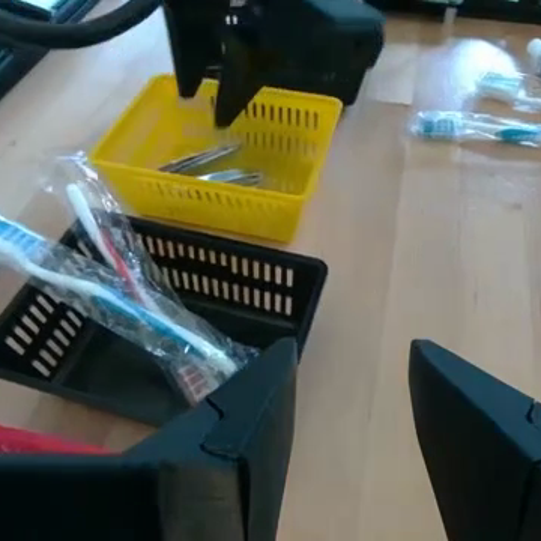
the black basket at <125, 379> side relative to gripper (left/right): left
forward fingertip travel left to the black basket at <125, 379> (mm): 149
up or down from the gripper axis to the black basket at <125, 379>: down
